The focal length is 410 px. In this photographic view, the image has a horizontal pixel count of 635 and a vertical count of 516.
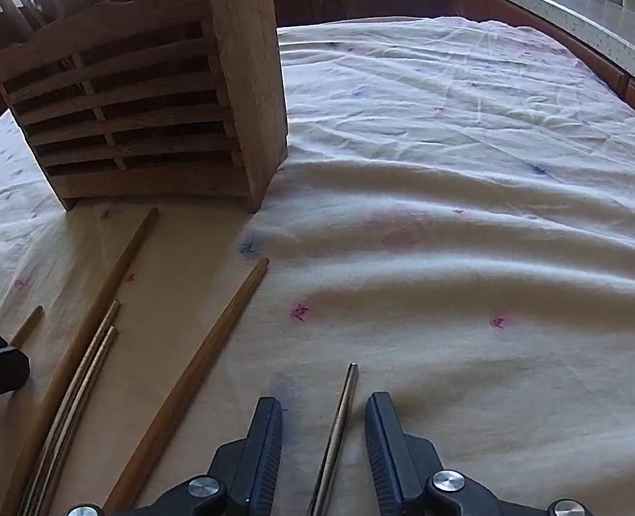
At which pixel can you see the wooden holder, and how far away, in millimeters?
[153, 94], 160 millimeters

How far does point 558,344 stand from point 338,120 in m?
0.191

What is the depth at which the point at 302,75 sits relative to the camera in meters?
0.323

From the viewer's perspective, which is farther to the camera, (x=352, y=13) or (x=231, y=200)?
(x=352, y=13)

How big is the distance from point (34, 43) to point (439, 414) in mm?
237

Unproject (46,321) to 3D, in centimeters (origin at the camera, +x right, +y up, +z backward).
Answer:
(-12.9, -2.7, -16.1)

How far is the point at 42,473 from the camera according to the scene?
10.8 centimetres

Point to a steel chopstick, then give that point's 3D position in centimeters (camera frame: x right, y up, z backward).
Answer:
(322, 485), at (0.1, -6.6, -10.5)

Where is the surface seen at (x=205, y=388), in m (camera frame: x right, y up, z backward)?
(-0.039, -0.045, -0.132)

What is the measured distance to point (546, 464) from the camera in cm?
10.0

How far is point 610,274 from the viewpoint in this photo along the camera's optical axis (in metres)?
0.148

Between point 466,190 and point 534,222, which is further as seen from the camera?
point 466,190

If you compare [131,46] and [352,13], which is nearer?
[131,46]

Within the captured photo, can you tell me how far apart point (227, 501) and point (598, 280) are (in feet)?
0.541

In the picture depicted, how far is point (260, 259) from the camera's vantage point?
17.2 centimetres

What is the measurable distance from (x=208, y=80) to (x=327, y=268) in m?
0.092

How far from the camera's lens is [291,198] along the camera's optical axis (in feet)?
0.661

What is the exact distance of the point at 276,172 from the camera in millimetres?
217

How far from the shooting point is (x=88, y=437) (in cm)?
12.1
